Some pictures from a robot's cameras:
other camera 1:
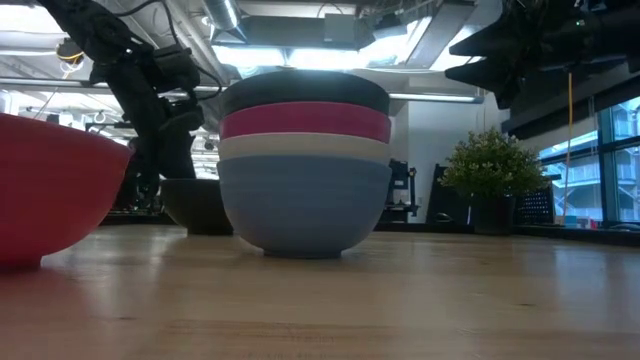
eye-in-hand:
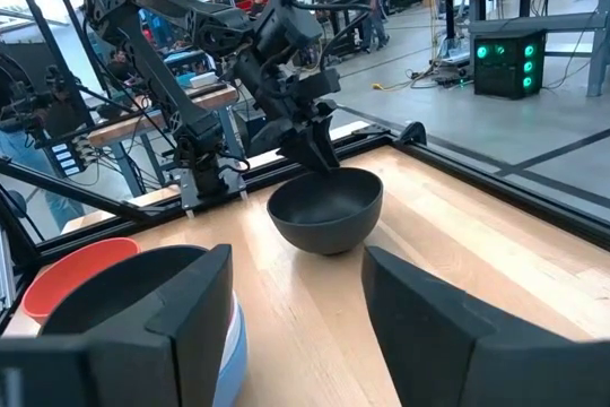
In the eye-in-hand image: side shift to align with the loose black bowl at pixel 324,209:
right: 0.072 m
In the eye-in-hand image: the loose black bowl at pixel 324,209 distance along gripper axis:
0.403 m
